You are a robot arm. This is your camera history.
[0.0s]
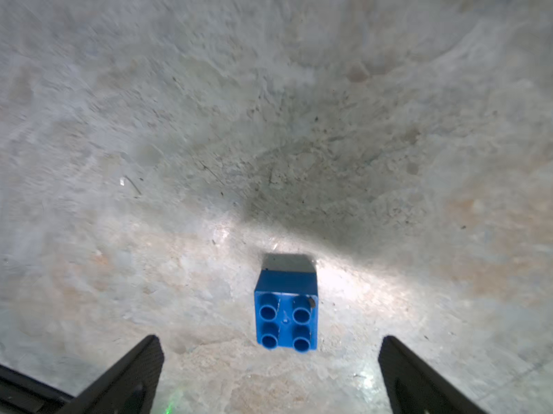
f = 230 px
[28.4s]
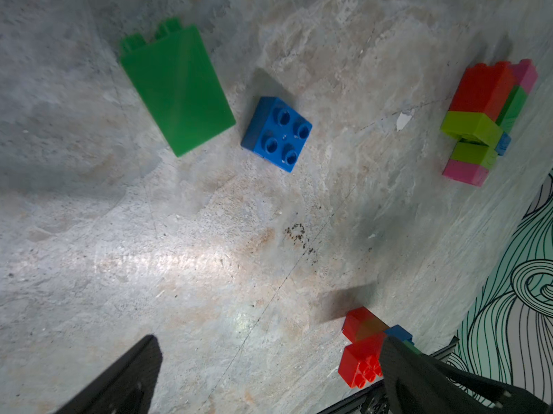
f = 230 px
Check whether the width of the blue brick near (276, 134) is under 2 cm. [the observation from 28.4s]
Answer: No
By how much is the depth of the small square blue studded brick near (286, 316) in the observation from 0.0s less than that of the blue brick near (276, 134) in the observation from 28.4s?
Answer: 2.3 cm
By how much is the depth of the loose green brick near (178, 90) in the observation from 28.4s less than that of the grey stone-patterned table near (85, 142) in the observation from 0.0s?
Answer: 3.1 cm
